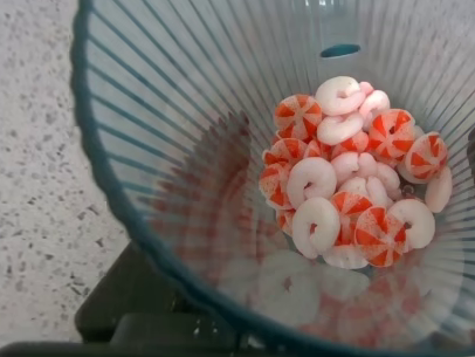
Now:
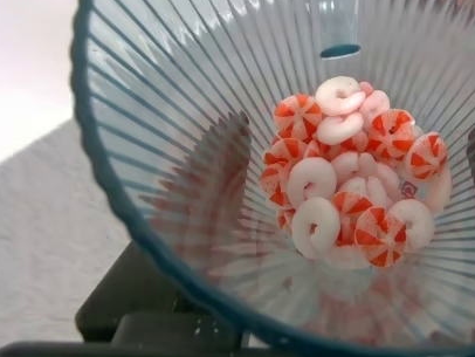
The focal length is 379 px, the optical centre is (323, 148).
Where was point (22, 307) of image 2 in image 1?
out of view
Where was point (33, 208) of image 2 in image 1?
out of view
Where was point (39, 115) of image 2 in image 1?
out of view
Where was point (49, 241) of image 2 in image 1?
out of view
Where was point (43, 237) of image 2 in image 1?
out of view
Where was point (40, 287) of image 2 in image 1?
out of view
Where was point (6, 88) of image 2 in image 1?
out of view
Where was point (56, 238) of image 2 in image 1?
out of view
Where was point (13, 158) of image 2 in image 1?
out of view
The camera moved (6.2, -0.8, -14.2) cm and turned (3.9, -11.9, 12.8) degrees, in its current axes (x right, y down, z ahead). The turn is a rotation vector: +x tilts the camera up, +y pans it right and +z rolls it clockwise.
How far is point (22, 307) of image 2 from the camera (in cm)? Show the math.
Same point in image 1: out of view, so can't triangulate
Estimated depth ≈ 34.3 cm
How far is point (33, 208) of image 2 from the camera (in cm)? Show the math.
Same point in image 1: out of view, so can't triangulate
Estimated depth ≈ 37.9 cm
